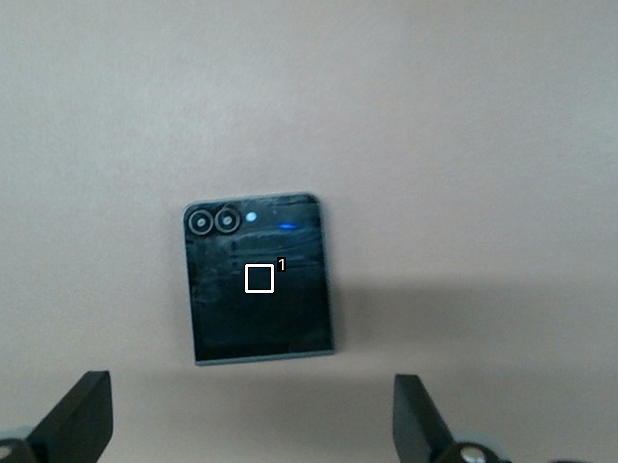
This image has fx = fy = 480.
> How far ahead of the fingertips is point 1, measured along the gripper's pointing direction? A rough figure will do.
81 mm.
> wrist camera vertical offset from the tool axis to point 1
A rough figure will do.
Up by 17 mm.
